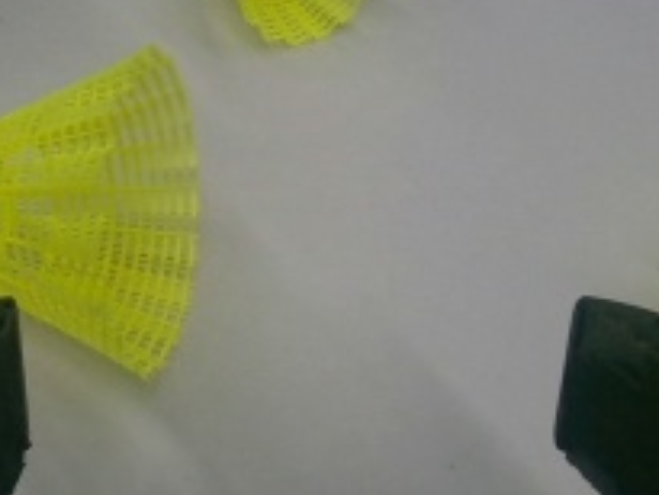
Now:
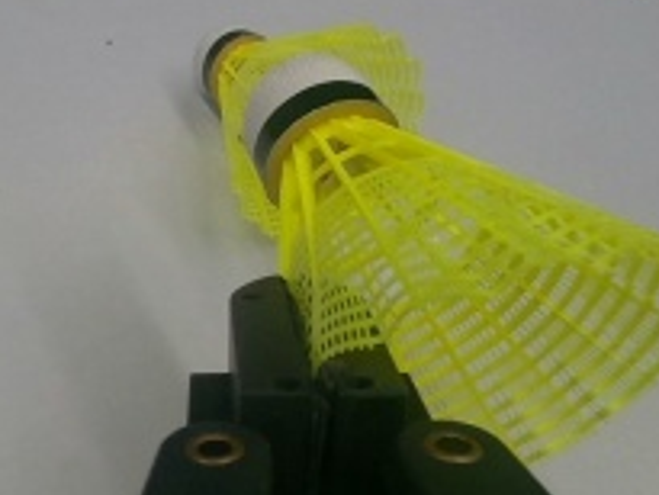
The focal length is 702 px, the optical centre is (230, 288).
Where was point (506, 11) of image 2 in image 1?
out of view
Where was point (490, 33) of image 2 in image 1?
out of view
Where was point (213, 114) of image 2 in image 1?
out of view
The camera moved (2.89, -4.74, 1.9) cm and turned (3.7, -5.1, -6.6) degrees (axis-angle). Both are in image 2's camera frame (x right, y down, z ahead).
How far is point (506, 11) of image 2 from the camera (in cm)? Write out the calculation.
Same point in image 1: out of view, so can't triangulate
Depth ≈ 32.2 cm
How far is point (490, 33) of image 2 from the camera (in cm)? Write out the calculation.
Same point in image 1: out of view, so can't triangulate
Depth ≈ 30.7 cm
